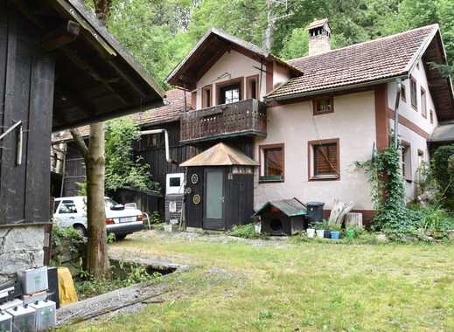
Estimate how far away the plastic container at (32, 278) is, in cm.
398.8
